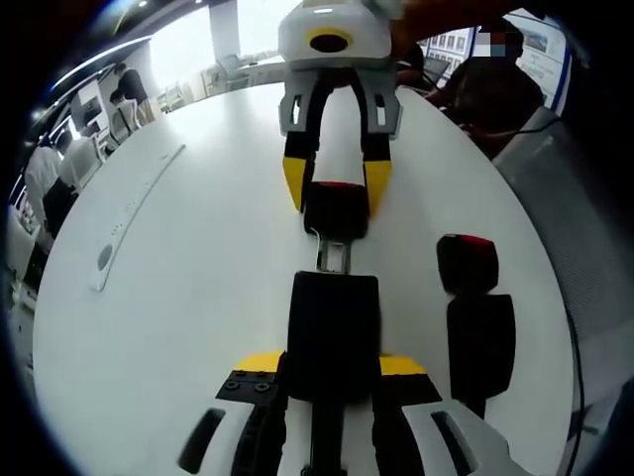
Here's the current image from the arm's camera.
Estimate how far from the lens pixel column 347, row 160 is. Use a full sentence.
Pixel column 347, row 160 appears at a camera distance of 23.7cm.
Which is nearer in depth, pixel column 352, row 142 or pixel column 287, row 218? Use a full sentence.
Looking at pixel column 352, row 142 and pixel column 287, row 218, the camera sits closer to pixel column 287, row 218.
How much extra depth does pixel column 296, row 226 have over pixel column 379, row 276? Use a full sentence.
The depth gap between pixel column 379, row 276 and the farther pixel column 296, row 226 is 2.5cm.
